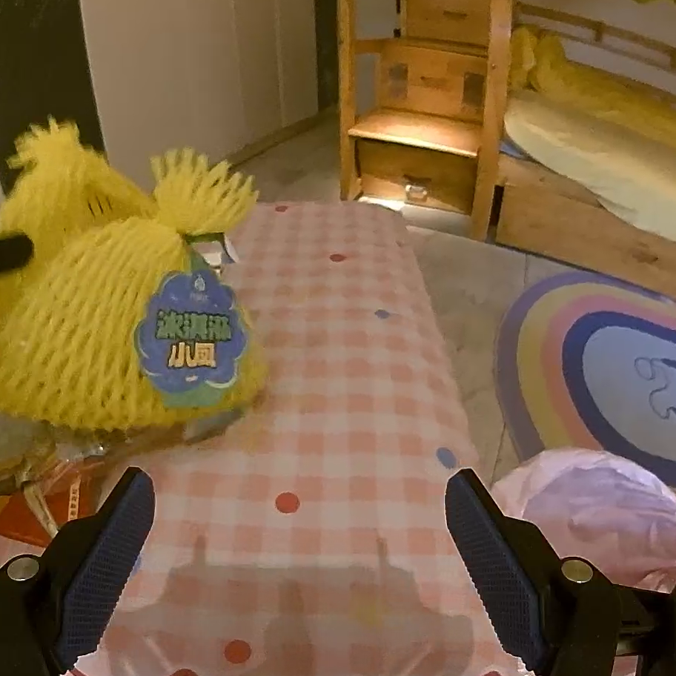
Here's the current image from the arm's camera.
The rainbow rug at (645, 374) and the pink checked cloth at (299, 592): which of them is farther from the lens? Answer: The rainbow rug, I'd say.
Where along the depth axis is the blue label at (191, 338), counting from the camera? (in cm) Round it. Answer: 22 cm from the camera.
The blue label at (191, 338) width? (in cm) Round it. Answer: Best guess: 6 cm.
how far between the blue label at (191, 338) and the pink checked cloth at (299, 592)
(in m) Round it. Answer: ~0.13 m
